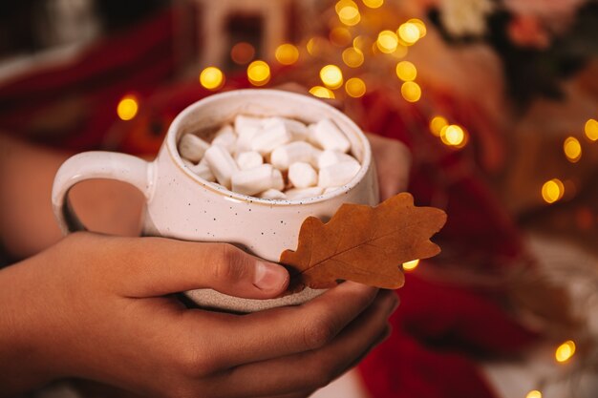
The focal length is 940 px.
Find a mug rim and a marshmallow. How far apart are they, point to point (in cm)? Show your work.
Mug rim: pixel (260, 199), depth ~ 38.5 cm
Marshmallow: pixel (291, 154), depth ~ 42.1 cm
Difference in the image plane ~ 2.4 cm
Depth difference = 42.1 - 38.5 = 3.6 cm
Straight-line distance = sqrt(difference in the image plane**2 + depth difference**2) = sqrt(2.4**2 + 3.6**2) = 4.3 cm
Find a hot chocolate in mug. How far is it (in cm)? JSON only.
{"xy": [215, 201], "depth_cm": 38.9}
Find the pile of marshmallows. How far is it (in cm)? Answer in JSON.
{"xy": [272, 157], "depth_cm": 42.0}
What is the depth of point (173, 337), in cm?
40.9
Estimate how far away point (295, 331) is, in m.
0.411
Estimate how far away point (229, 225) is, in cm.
39.1
